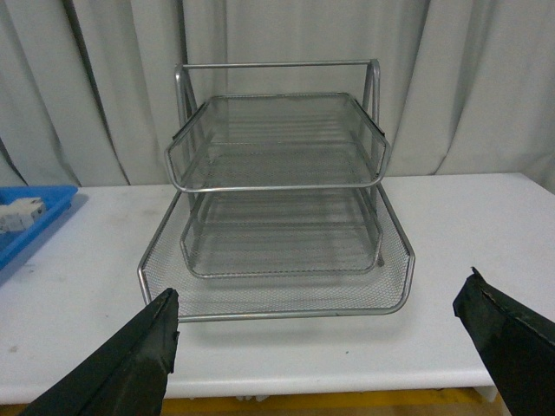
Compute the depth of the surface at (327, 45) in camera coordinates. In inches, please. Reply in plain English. Roughly 23.9 in from the viewpoint.
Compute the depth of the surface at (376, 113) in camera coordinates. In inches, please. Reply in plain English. Roughly 19.8 in from the viewpoint.
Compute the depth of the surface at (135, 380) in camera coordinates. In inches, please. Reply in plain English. Roughly 2.9 in from the viewpoint.
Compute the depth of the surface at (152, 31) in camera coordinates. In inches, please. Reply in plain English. Roughly 22.6 in from the viewpoint.
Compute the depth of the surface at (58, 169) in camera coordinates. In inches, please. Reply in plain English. Roughly 28.1 in from the viewpoint.
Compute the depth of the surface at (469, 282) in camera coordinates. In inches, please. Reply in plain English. Roughly 3.8 in from the viewpoint.
